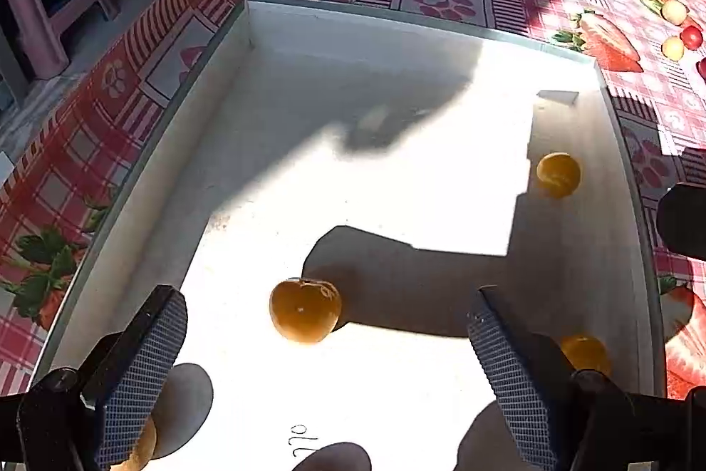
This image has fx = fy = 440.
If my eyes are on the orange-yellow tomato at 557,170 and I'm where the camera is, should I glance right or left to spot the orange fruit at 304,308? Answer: left
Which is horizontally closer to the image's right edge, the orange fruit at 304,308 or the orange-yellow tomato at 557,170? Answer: the orange-yellow tomato
